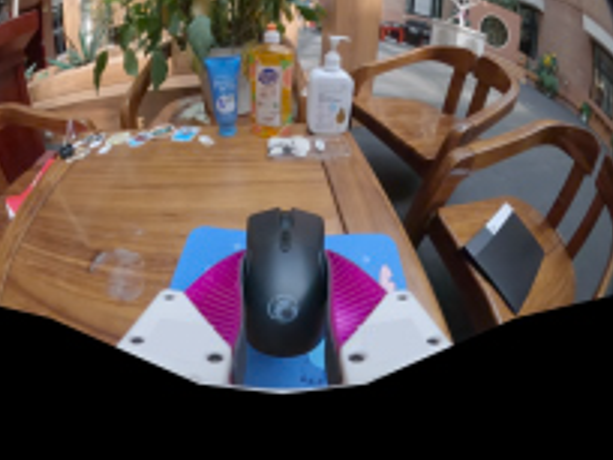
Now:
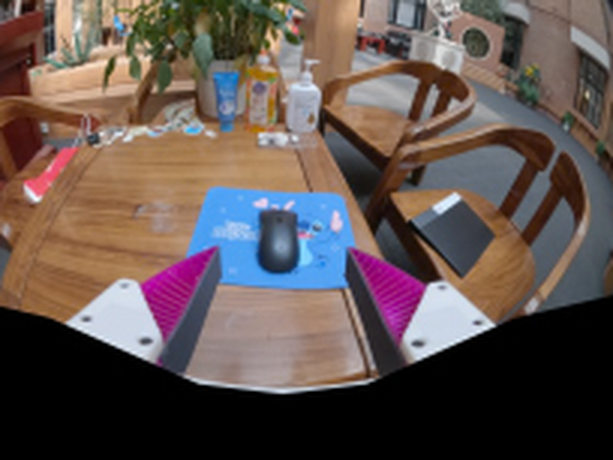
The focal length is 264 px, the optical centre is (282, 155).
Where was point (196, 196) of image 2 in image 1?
[174, 242]
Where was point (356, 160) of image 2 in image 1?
[387, 161]
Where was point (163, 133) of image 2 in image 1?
[146, 141]
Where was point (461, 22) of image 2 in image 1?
[478, 10]
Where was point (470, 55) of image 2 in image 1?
[489, 43]
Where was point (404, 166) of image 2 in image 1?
[453, 174]
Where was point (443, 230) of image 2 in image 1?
[497, 254]
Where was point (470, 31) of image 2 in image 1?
[488, 19]
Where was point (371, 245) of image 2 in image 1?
[435, 318]
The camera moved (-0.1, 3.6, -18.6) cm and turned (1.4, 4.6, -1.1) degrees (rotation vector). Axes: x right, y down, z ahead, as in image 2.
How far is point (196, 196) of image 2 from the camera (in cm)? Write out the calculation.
Match in image 1: (174, 242)
Lens distortion: too large to triangulate
Depth: about 47.1 cm
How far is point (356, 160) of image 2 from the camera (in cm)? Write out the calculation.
Match in image 1: (387, 161)
Lens distortion: small
Without the rotation = (387, 161) rotated by (-1.4, -4.6, 1.1) degrees = (363, 169)
Disparity in y = 169 - 160 = 9 px, too small to triangulate
Depth: about 172.7 cm
